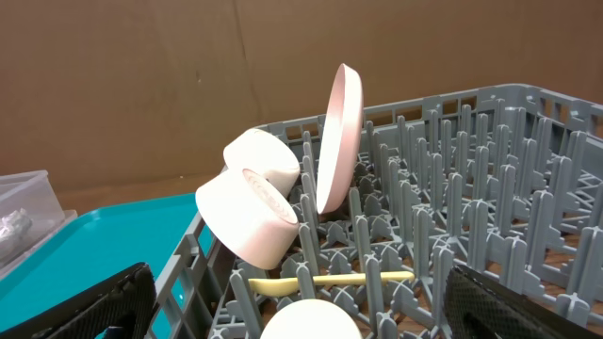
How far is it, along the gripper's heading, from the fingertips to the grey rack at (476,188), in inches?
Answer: 10.9
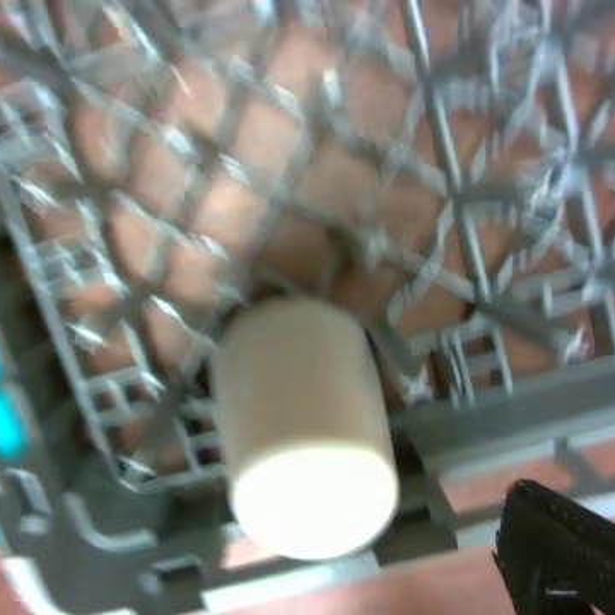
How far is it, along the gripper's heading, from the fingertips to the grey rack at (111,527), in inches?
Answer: 4.7
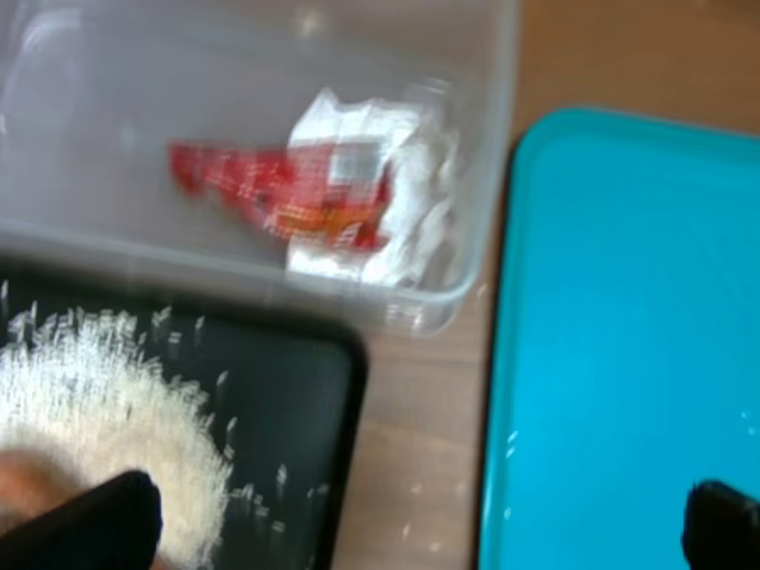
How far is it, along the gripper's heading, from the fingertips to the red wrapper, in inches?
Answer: 9.4
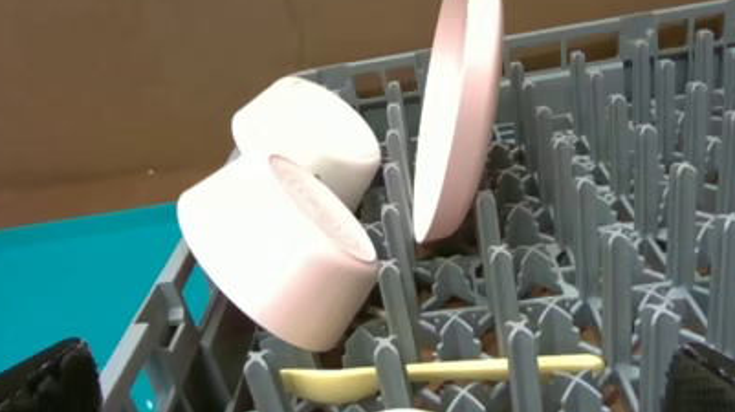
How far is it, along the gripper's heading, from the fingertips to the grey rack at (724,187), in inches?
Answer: 11.0
